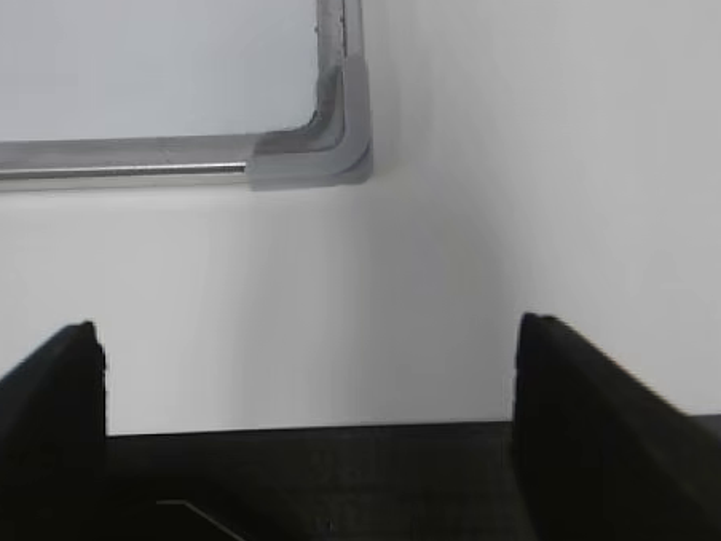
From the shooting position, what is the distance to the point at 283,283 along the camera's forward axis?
299mm

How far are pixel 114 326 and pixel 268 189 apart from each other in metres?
0.079

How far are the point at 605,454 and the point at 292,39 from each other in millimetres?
249

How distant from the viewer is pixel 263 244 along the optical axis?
0.986ft

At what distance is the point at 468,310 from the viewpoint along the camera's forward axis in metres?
0.299

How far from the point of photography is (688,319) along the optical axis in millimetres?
300

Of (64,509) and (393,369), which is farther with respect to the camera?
(393,369)

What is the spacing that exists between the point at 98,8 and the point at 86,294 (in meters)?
0.117

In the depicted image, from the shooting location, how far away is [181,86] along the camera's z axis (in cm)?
30.5

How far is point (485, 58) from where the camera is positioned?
31.2 cm

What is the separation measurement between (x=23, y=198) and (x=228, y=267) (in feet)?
0.285

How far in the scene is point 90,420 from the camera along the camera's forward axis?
0.111m

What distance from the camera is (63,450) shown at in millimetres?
101

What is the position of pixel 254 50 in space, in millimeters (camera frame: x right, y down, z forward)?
(-43, -89, 308)

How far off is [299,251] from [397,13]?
10.6 centimetres

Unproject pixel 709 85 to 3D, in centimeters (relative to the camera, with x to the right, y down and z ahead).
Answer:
(13.5, -7.2, 31.1)

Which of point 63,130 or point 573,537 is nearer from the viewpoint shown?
point 573,537

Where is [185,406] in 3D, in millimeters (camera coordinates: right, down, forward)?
(-65, 50, 292)

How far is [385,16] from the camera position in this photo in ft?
1.029

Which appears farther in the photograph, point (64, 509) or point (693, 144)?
point (693, 144)

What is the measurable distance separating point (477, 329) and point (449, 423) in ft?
0.118
